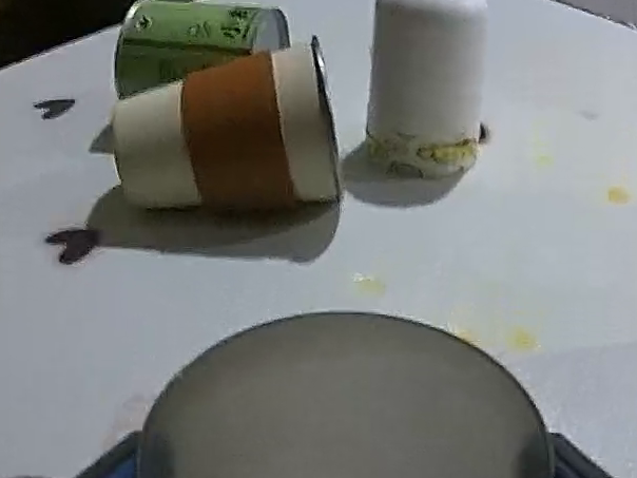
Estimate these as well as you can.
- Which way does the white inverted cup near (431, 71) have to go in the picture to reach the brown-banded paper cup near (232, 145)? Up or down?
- Down.
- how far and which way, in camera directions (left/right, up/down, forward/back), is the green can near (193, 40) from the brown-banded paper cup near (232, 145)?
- Left: 3cm / up: 7cm / forward: 6cm.
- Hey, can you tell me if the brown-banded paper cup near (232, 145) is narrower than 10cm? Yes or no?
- Yes.
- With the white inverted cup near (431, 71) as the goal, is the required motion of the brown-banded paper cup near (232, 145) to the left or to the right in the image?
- Right.
